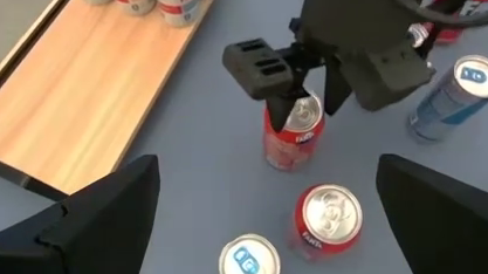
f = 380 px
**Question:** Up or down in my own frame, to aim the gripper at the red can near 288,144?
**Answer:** Down.

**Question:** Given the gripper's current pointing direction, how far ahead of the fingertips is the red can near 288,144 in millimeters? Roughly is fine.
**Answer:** 268 mm.

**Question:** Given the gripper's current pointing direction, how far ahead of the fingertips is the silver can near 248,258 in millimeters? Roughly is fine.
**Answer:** 162 mm.

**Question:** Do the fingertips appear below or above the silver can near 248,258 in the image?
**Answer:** Above.

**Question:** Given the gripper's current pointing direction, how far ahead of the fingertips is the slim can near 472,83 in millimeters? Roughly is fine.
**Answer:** 288 mm.

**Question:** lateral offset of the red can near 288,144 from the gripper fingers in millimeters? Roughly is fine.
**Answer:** 48 mm to the right.

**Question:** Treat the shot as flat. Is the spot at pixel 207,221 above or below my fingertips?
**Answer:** Below.

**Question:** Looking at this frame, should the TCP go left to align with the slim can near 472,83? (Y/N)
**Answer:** N.

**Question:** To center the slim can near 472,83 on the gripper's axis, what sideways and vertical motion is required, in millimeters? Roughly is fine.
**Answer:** 243 mm to the right and 59 mm down.

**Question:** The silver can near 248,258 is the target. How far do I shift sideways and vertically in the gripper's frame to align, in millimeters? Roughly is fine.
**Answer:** 3 mm to the right and 177 mm down.

